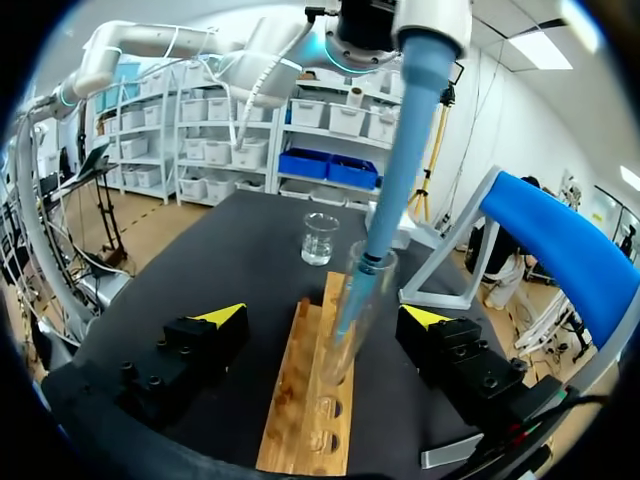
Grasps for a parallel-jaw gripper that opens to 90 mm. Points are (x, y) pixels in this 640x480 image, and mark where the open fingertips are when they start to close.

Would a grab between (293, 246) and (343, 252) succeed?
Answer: No

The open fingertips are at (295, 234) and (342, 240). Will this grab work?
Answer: Yes

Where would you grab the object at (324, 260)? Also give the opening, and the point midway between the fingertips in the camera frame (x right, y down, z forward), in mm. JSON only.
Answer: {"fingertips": [[297, 231], [341, 239]], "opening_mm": 84, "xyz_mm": [-10, 3, 400]}

